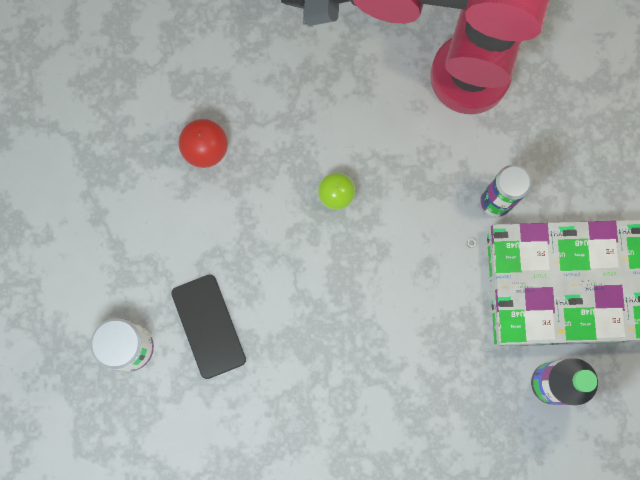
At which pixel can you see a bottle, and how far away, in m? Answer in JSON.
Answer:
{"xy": [565, 382], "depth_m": 1.229}

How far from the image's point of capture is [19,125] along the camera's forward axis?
144.4 centimetres

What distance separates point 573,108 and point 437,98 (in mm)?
227

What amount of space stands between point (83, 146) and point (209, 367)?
1.380 ft

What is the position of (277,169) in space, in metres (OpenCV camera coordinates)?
(-0.070, -0.116, 1.433)

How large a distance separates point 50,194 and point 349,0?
0.575 meters

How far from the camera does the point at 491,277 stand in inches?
54.62

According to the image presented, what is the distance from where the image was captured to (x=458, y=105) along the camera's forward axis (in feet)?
4.660

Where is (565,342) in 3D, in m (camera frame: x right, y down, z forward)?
(0.374, 0.156, 1.332)

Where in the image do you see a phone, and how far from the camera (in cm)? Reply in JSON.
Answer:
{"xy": [208, 326], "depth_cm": 137.8}

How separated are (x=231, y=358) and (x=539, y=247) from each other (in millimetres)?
510

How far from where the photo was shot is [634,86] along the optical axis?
146.1 centimetres

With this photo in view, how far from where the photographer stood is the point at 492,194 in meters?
1.332

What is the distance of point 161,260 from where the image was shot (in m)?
1.405

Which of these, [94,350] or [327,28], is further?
[327,28]

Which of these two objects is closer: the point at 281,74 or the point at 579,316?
the point at 579,316

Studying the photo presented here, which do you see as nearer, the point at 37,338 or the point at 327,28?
the point at 37,338

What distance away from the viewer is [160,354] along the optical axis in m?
1.378

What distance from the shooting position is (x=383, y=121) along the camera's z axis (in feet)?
4.751
